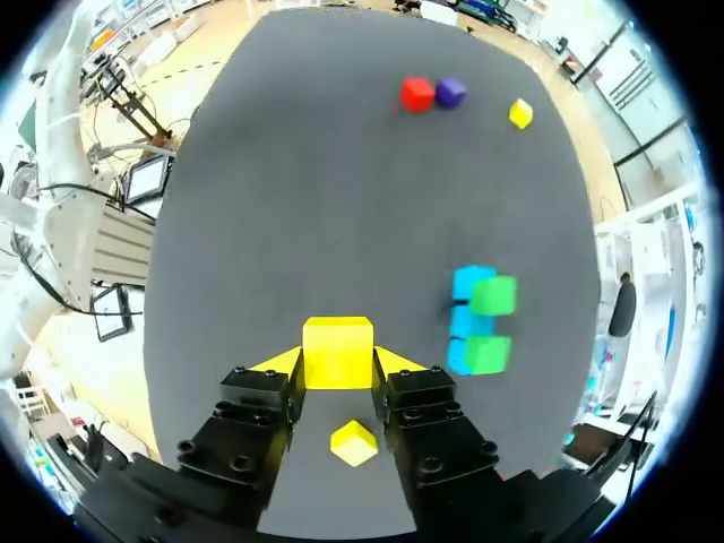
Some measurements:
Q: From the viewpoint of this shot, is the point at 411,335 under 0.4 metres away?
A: Yes
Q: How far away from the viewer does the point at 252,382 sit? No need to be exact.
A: Approximately 0.07 metres.
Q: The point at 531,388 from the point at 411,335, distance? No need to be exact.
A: The distance is about 0.20 metres.
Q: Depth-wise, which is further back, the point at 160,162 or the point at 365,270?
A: The point at 160,162, it's more distant.
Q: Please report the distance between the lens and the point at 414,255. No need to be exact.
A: Around 0.22 metres.
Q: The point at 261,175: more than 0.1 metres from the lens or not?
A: Yes
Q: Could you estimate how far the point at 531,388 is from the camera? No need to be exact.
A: Somewhere near 0.21 metres.
